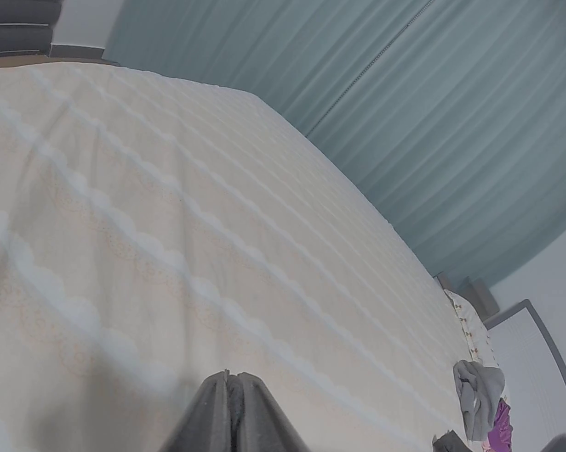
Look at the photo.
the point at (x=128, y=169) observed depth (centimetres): 20
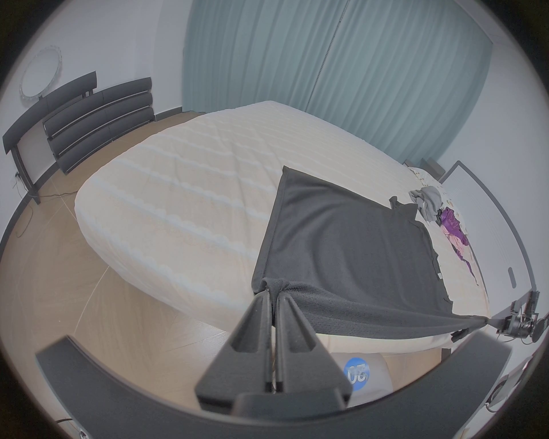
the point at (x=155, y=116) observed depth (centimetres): 126
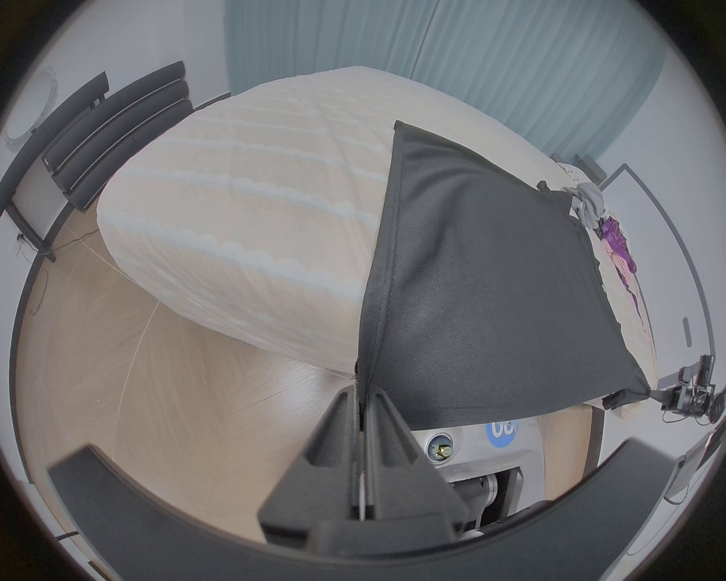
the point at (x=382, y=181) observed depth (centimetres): 22
